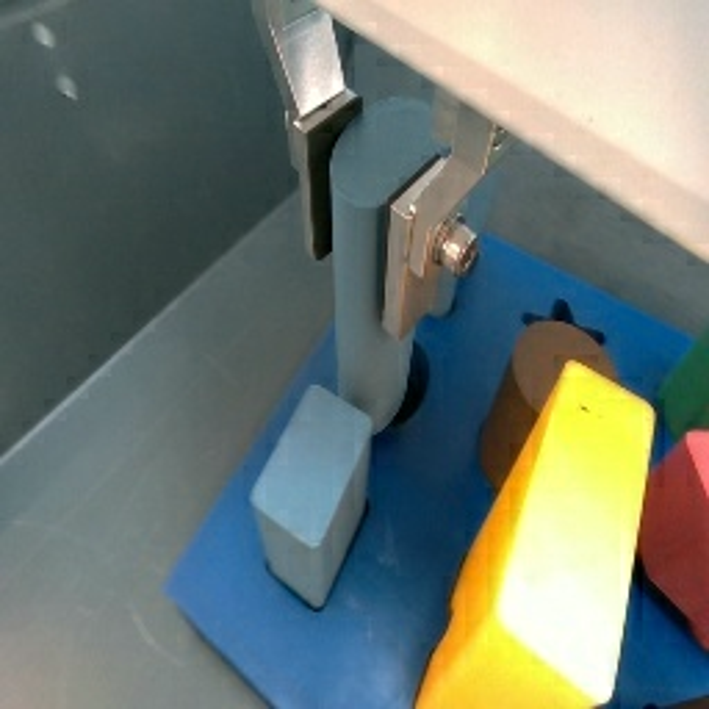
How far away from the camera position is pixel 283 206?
0.363 m

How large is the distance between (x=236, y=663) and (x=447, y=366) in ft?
0.463

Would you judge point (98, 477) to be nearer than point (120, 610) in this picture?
No

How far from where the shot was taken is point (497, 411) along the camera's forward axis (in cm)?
18.2

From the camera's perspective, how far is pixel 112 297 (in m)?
0.276

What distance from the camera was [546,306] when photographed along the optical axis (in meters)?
0.249

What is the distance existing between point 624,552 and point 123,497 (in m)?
0.241

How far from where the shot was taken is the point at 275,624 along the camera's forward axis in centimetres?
16.7

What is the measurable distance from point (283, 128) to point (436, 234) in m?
0.271

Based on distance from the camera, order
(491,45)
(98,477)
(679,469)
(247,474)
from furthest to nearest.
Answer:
(98,477) > (247,474) > (679,469) > (491,45)

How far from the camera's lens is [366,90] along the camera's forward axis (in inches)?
14.39

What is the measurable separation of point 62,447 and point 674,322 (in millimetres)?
384

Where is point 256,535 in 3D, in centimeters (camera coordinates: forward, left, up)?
(18.3, 3.8, -5.8)

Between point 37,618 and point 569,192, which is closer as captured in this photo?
point 37,618

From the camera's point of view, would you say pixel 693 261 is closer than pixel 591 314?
No

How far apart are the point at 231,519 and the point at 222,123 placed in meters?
0.215

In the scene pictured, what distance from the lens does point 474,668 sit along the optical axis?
9.1 cm

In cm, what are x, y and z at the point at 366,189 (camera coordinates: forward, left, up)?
(11.8, -0.6, 3.4)

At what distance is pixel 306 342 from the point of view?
295 mm

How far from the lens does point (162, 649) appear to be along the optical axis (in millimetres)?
205

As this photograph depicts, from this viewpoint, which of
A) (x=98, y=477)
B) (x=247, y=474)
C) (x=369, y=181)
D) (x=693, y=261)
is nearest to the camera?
(x=369, y=181)

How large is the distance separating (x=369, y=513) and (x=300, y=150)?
117 mm

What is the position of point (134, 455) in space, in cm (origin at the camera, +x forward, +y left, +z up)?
(25.2, 12.5, -4.5)
